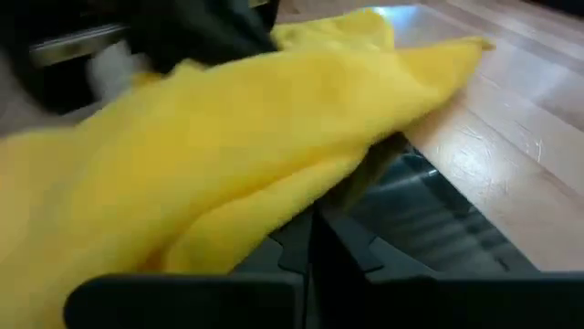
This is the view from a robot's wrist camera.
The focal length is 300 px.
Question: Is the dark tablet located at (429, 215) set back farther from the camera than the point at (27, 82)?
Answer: no

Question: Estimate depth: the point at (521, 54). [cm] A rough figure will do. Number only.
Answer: 19

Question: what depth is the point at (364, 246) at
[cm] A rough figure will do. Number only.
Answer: 7

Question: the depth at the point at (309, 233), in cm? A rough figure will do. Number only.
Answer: 8

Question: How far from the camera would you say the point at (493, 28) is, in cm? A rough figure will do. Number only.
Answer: 21

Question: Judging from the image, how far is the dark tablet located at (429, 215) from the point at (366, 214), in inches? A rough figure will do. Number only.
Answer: 1

